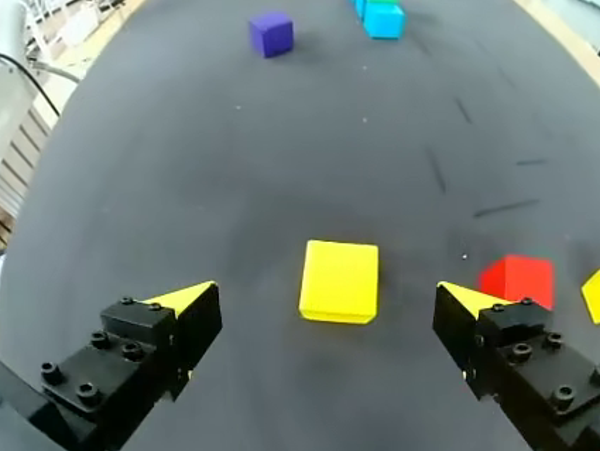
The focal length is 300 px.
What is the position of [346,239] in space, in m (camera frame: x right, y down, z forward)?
(0.025, 0.008, 0.158)

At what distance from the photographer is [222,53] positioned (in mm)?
241

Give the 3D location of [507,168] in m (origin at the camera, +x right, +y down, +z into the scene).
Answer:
(0.145, -0.036, 0.171)

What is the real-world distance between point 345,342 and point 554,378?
0.102m

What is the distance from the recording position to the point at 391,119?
194 mm

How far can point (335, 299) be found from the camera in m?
0.115

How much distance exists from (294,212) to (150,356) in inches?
4.59

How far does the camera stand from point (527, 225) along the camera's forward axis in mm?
152

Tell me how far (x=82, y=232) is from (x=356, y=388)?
0.193 meters

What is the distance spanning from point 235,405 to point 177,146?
166mm

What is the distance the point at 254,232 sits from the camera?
0.163m

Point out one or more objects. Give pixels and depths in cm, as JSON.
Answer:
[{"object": "yellow cube", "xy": [339, 282], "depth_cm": 11.8}]

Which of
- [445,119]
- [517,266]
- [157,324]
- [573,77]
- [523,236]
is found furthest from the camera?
[573,77]

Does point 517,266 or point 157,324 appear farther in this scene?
point 517,266

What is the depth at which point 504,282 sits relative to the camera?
111 millimetres

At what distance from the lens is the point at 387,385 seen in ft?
0.408

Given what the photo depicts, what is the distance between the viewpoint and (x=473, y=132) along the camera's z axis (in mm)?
186
